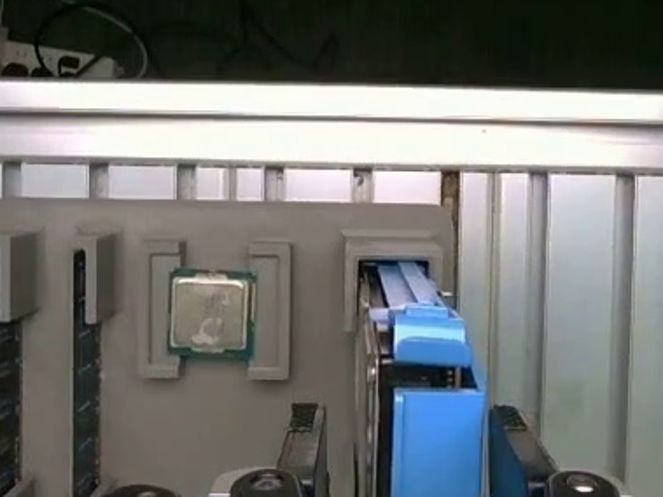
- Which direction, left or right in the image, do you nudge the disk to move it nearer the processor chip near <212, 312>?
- Left
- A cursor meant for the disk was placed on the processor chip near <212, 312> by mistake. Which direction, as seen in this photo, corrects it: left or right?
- Right
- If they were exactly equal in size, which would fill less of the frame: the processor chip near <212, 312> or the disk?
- The processor chip
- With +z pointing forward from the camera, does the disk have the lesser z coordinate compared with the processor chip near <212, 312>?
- Yes
